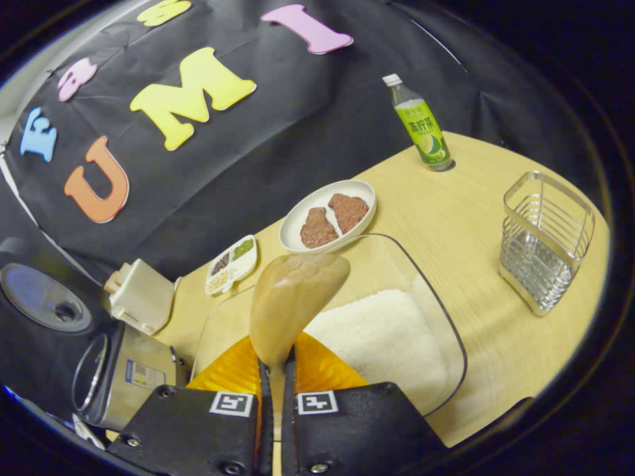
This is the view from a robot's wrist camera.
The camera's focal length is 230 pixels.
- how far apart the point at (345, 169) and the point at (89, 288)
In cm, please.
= 69.8
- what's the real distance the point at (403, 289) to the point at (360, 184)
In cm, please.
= 27.0
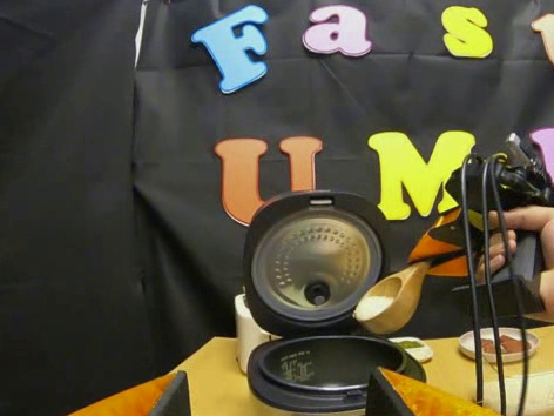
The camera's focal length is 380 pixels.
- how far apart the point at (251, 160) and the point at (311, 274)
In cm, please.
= 64.9
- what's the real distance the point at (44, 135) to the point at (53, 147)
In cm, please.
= 4.6
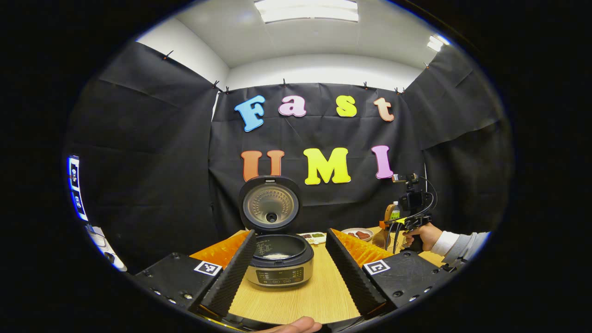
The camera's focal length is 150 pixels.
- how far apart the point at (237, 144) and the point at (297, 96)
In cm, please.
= 67.2
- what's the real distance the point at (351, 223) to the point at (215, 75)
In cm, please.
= 250.6
